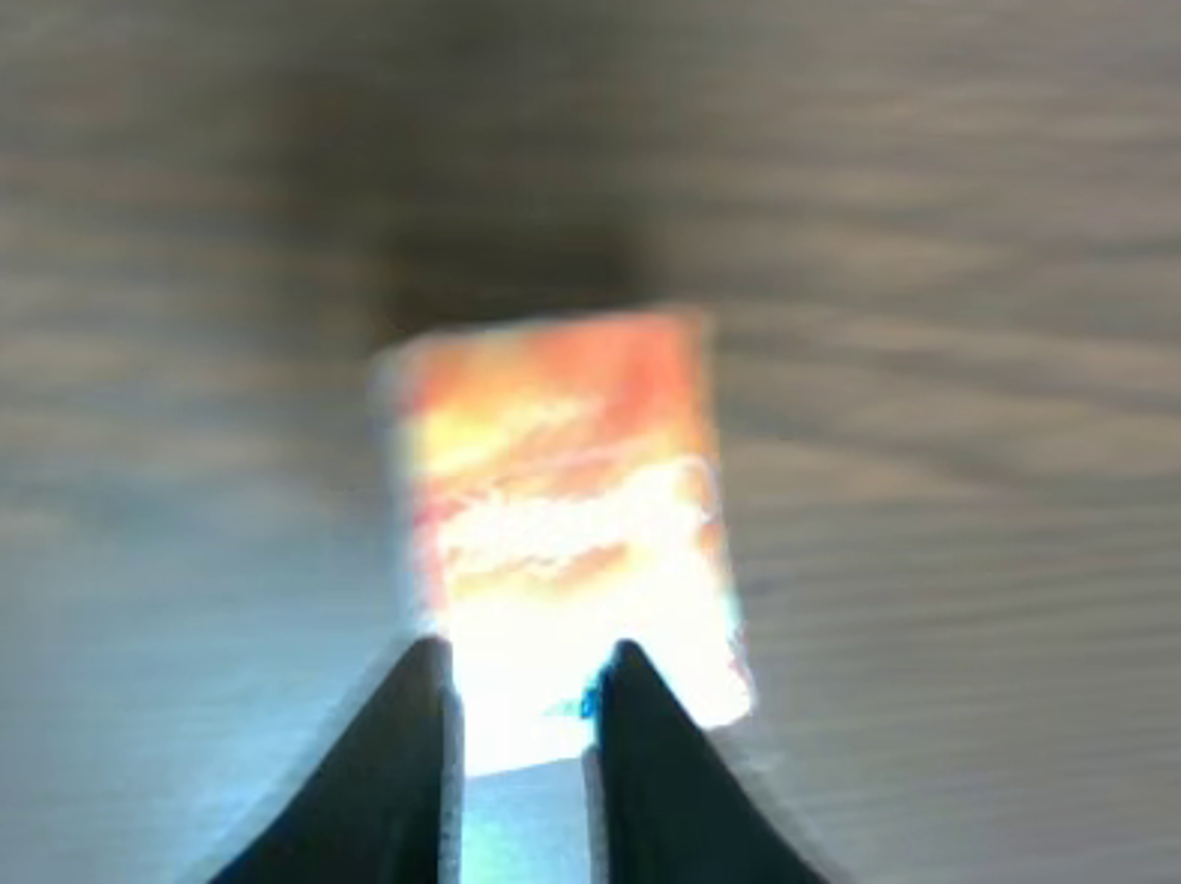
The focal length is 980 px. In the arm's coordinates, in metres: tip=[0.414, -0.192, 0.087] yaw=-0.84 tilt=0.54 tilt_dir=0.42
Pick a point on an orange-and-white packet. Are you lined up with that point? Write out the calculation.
Orange-and-white packet: pixel (553, 433)
Going straight down, the gripper lands at: (441, 573)
Offset right in the image ≈ 0.019 m
Offset up in the image ≈ 0.022 m
Image right, in the arm's axes = (cos(yaw), sin(yaw)) = (cos(-0.84), sin(-0.84)) = (0.667, -0.745)
Image up, in the arm's axes = (-sin(yaw), cos(yaw)) = (0.745, 0.667)
Move = offset right · image right + offset up · image up = 0.019 · (0.667, -0.745) + 0.022 · (0.745, 0.667) = (0.029, 0.001) m
New position = tip + move = (0.414, -0.192) + (0.029, 0.001) = (0.443, -0.191) m
Distance to move = √(0.029² + 0.001²) = 0.029 m
Lined up (within 0.02 m)? 0.029 ≥ 0.02, so no
